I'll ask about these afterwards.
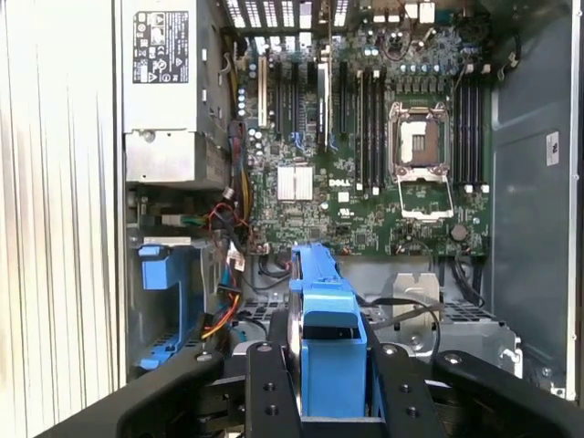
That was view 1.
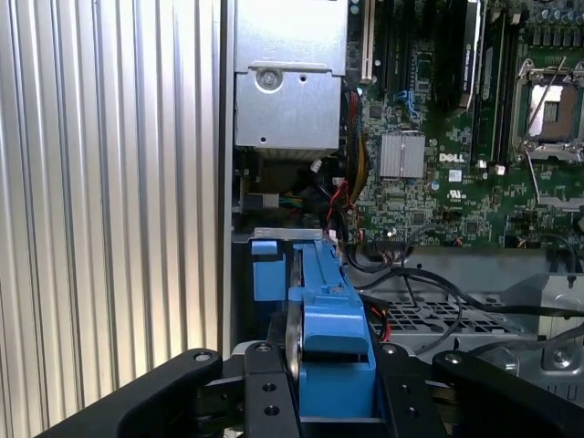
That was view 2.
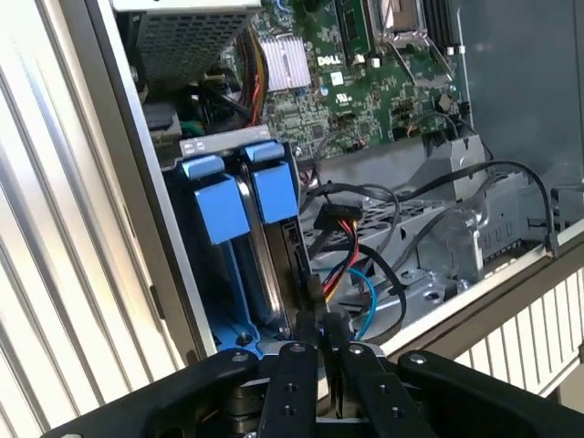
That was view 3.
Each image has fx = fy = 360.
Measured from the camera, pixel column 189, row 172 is 0.16 metres away.
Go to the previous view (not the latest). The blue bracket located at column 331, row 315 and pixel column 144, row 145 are 0.33 metres apart.
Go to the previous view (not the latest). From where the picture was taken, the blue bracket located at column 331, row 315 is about 0.11 metres away.
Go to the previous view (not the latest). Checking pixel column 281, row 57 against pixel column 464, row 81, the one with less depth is pixel column 281, row 57.
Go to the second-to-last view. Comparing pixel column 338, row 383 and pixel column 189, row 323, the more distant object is pixel column 189, row 323.
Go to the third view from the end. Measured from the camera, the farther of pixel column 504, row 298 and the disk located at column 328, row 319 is pixel column 504, row 298.
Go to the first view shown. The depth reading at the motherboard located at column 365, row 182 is 0.45 metres.
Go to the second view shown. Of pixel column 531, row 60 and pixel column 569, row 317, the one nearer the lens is pixel column 569, row 317.
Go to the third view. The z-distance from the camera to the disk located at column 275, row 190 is 0.18 metres.
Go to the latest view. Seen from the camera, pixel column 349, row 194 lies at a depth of 0.39 metres.
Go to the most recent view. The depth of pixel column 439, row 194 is 0.34 metres.
